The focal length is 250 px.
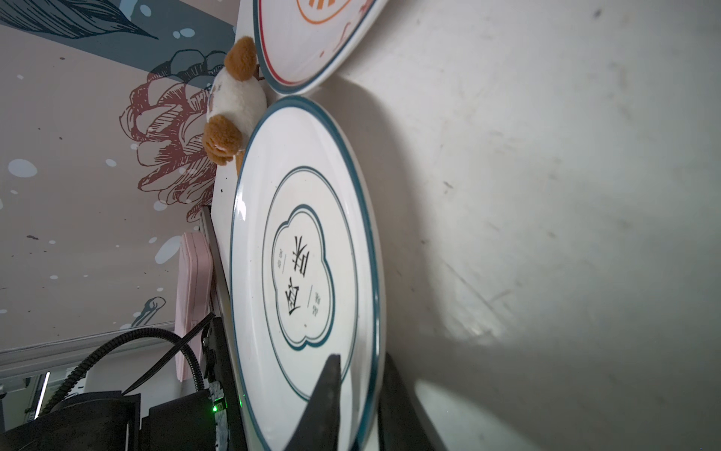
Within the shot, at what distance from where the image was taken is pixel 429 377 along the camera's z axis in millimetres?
81

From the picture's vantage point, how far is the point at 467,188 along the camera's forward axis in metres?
0.068

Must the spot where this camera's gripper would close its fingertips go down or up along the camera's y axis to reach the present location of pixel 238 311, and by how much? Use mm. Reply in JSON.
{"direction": "down", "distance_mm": 21}

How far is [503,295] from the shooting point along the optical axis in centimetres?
6.3

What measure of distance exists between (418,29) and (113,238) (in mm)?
539

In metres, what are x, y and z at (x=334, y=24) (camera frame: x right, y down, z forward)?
(-0.011, -0.081, 0.111)

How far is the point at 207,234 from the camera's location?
371mm

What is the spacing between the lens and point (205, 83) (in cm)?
36.1

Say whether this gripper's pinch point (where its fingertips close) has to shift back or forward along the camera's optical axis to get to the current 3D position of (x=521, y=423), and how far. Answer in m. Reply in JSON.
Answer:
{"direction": "back", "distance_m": 0.034}

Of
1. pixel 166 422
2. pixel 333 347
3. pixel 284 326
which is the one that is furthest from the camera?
pixel 166 422

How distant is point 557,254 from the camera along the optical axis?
0.176ft

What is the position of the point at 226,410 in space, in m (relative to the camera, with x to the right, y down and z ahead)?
(-0.127, 0.169, 0.242)

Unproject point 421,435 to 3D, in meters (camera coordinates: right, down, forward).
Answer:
(0.015, 0.047, 0.060)

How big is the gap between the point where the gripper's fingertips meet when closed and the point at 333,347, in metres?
0.022

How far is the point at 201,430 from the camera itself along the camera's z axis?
0.235m

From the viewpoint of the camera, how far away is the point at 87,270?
0.417 meters

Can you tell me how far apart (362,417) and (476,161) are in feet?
0.259

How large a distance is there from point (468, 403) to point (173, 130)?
1.518ft

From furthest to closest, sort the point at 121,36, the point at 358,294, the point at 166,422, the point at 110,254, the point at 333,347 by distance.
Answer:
the point at 110,254
the point at 121,36
the point at 166,422
the point at 333,347
the point at 358,294

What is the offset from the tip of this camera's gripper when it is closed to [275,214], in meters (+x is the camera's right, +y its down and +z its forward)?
(-0.055, -0.055, 0.076)

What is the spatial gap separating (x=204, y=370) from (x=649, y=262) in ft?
1.357

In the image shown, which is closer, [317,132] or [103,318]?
[317,132]

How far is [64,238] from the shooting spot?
0.377m

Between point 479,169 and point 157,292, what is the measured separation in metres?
0.632

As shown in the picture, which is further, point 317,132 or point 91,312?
point 91,312

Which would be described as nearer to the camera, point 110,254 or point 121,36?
point 121,36

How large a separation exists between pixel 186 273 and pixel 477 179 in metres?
0.368
